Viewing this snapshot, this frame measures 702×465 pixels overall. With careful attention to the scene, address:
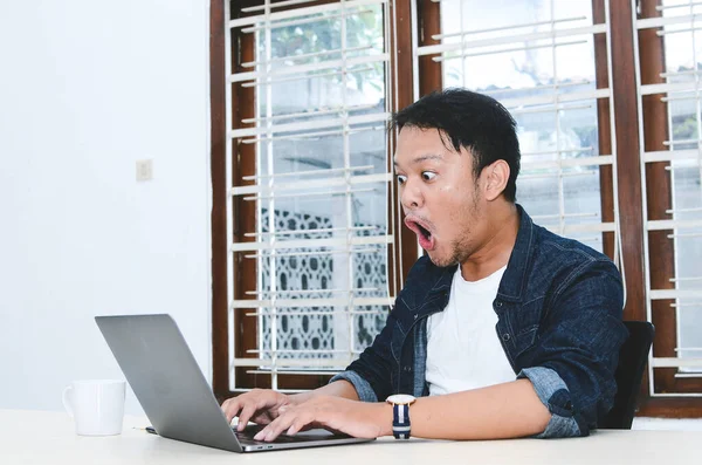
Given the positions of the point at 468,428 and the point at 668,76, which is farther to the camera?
the point at 668,76

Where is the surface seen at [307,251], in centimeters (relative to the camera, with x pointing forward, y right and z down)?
(294, -16, 7)

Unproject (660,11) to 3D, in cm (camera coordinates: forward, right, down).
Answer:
(247, 93, -66)

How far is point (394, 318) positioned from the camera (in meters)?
1.85

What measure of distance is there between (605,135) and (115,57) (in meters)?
1.85

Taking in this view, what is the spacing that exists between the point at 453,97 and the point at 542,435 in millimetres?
758

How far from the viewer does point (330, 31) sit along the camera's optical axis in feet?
9.64

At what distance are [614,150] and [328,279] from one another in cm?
105

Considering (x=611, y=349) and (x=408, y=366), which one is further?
(x=408, y=366)

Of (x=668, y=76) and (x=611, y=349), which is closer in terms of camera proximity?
(x=611, y=349)

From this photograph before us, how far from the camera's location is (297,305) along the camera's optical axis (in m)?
2.82

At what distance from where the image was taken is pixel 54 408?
3.24m

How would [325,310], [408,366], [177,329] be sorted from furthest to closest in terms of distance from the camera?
[325,310], [408,366], [177,329]

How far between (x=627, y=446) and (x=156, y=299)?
224cm

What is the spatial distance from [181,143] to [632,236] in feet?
5.30

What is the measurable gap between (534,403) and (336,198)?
68.4 inches

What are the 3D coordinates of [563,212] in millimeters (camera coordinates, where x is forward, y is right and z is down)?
(2447, 630, -59)

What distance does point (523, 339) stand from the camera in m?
1.54

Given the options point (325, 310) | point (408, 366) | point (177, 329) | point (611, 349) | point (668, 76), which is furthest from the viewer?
point (325, 310)

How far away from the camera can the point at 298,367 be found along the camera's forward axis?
113 inches

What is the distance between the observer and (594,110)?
2.55m

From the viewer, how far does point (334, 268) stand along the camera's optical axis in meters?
2.87

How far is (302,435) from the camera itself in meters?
1.25
